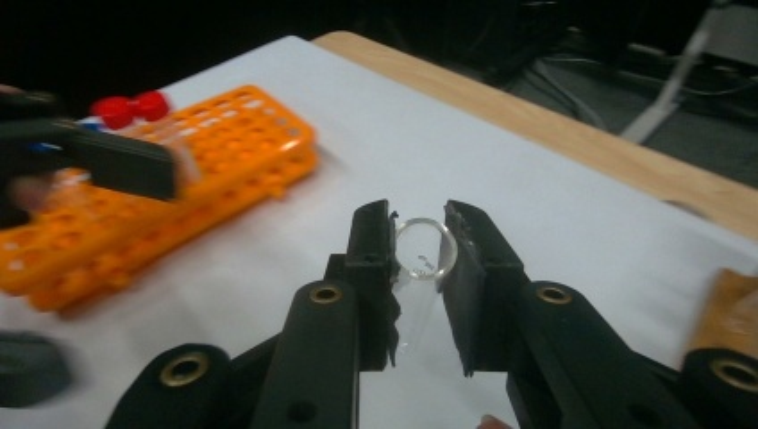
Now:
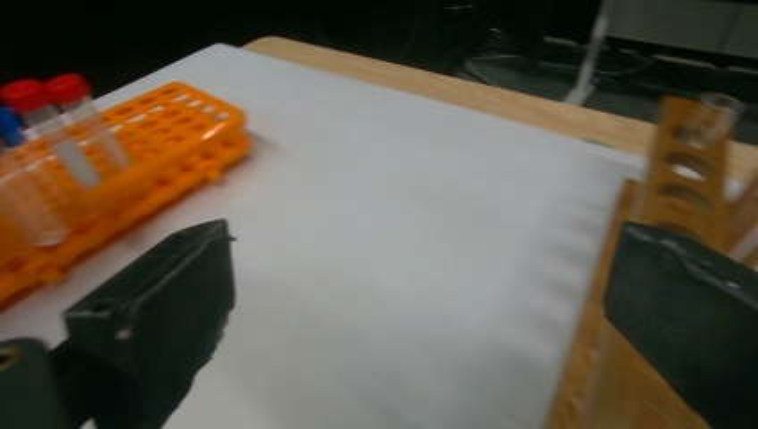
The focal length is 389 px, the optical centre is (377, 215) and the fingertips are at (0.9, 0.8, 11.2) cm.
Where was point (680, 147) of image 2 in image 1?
out of view
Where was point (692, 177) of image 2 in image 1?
out of view
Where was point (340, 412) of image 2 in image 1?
out of view
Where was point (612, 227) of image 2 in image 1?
[698, 323]
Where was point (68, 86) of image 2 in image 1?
[156, 106]
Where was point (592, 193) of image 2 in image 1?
[678, 275]
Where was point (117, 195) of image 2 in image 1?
[185, 208]
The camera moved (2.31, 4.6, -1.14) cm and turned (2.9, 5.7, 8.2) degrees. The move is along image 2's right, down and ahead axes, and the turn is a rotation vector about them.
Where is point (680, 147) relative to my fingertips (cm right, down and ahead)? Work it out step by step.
In image 1: out of view, so can't triangulate
Depth by eye ~ 21.1 cm
Right of the camera ~ 16.6 cm
Down from the camera ~ -3.7 cm
From the fingertips = (right, down, depth) - fingertips = (16.6, -3.7, 21.1) - (0.9, 0.8, 11.2) = (15.7, -4.5, 9.9) cm
Would the fingertips close on that exact spot? no
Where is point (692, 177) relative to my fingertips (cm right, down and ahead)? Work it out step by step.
In image 1: out of view, so can't triangulate
Depth by eye ~ 19.5 cm
Right of the camera ~ 16.0 cm
Down from the camera ~ -1.9 cm
From the fingertips = (right, down, depth) - fingertips = (16.0, -1.9, 19.5) - (0.9, 0.8, 11.2) = (15.1, -2.7, 8.3) cm
Would the fingertips close on that exact spot? no
